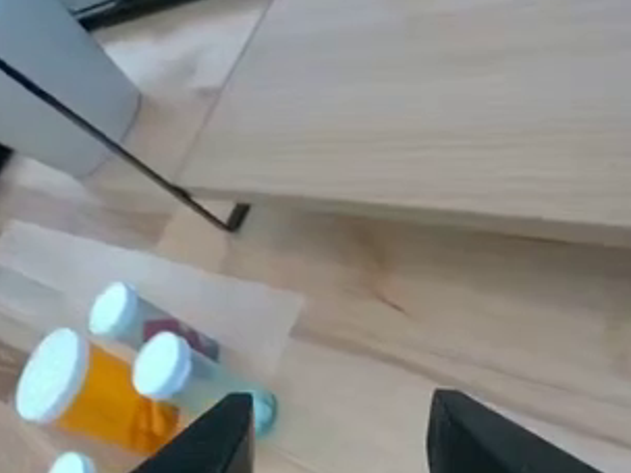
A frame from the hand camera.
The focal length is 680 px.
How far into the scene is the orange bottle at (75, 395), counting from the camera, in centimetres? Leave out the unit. 29.0
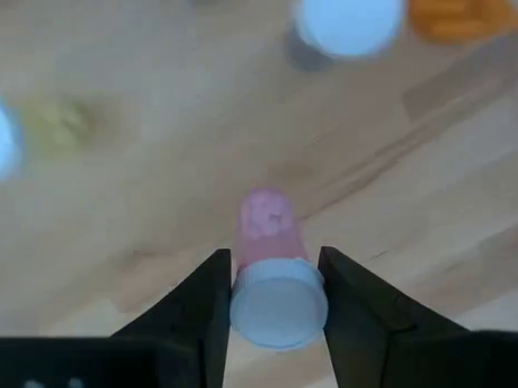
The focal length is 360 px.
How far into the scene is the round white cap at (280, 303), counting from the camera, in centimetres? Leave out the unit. 8.7
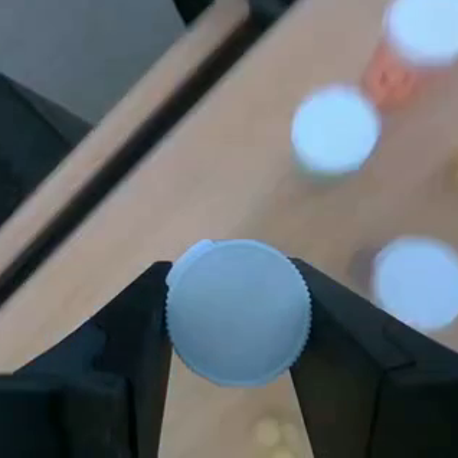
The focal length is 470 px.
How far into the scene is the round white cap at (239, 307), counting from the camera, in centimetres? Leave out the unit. 8.3
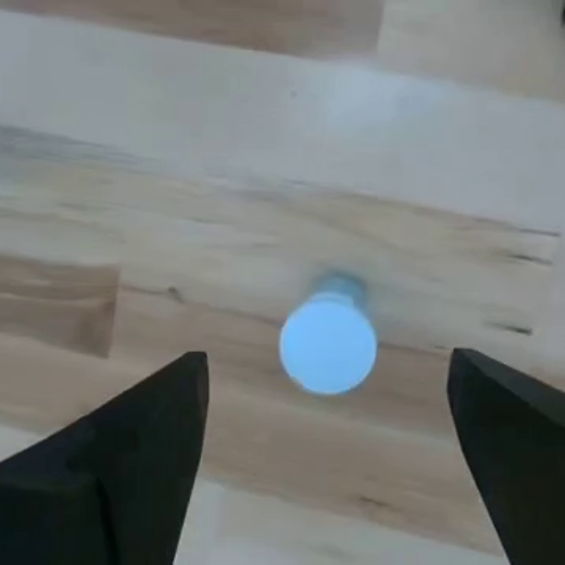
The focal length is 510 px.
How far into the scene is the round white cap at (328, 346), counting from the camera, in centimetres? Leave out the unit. 13.4
